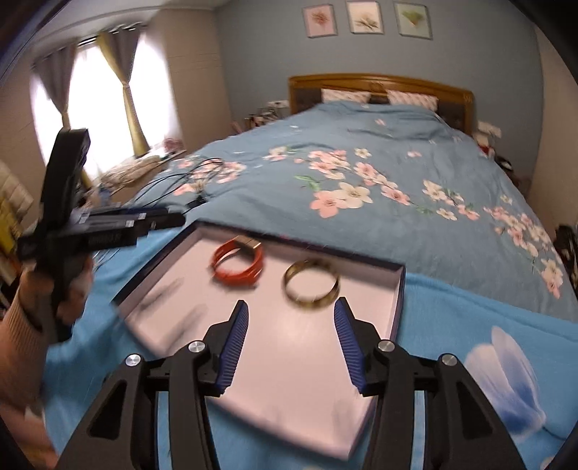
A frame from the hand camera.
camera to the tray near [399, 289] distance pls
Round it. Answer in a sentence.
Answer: Looking through the camera, the tray near [399, 289] is about 0.20 metres away.
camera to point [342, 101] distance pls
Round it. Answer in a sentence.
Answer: Looking through the camera, point [342, 101] is about 1.54 metres away.
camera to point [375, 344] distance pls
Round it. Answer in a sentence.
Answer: Looking through the camera, point [375, 344] is about 0.07 metres away.
